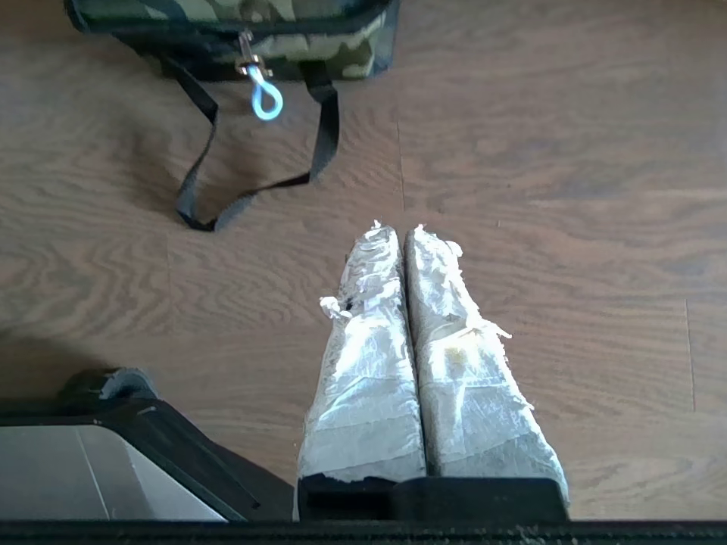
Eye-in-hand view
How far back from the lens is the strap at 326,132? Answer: I'd say 540 mm.
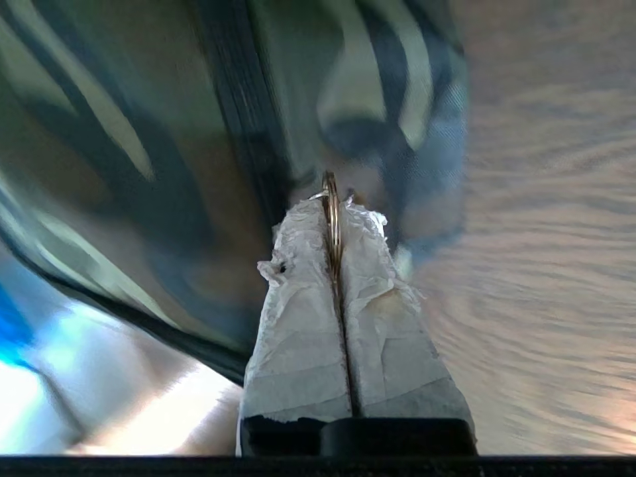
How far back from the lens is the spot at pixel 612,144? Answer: I'd say 214 mm.
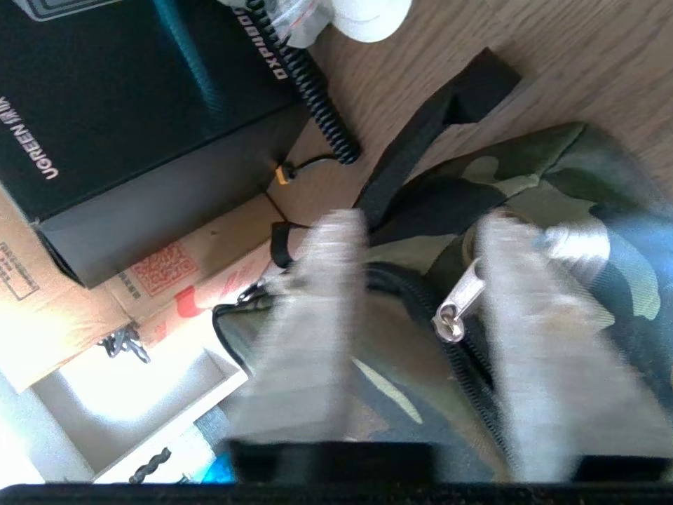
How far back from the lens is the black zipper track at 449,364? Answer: I'd say 161 mm.
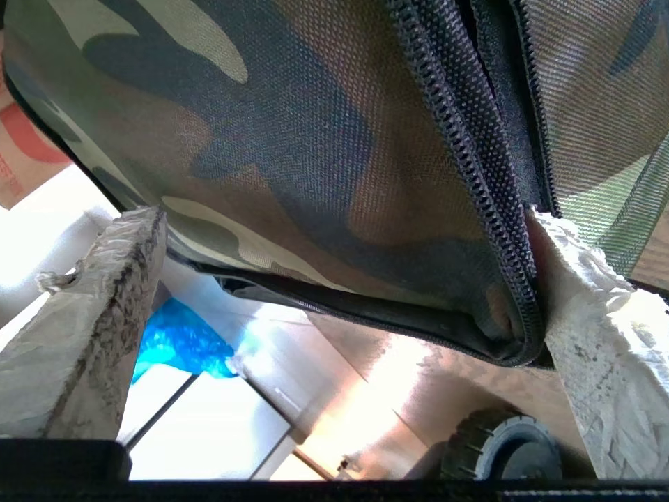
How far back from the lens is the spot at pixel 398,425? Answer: I'd say 940 mm.
